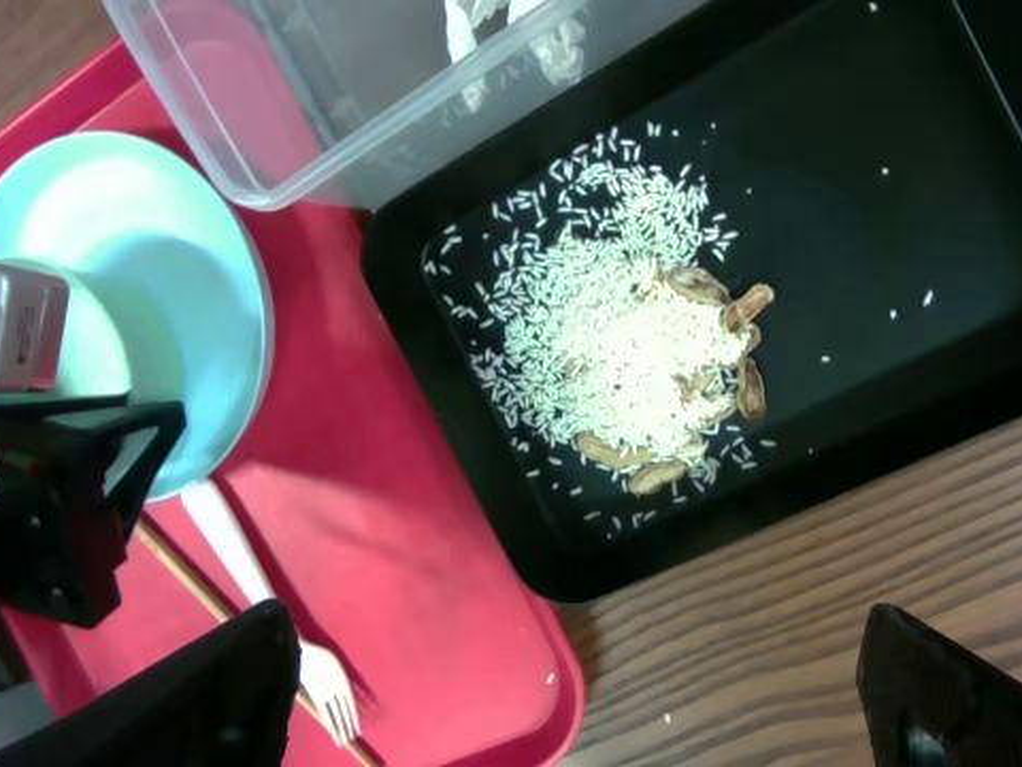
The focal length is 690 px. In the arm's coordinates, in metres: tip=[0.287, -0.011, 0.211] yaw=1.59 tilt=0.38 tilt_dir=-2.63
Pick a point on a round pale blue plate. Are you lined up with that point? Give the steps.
Round pale blue plate: at (103, 211)
Spot straight below the gripper: (667, 417)
Error right in the image ~ -0.289 m
Error up in the image ~ 0.095 m
Image right, in the arm's axes = (cos(yaw), sin(yaw)) = (cos(1.59), sin(1.59)) = (-0.019, 1.000)
Image up, in the arm's axes = (-sin(yaw), cos(yaw)) = (-1.000, -0.019)
Move = error right * image right + error up * image up = -0.289 * (-0.019, 1.000) + 0.095 * (-1.000, -0.019) = (-0.090, -0.291) m
Goal = tip + move = (0.287, -0.011) + (-0.090, -0.291) = (0.197, -0.302) m
Distance to move = sqrt((-0.090)**2 + (-0.291)**2) = 0.305 m
Lined up (within 0.02 m)? 0.305 >= 0.02, so no
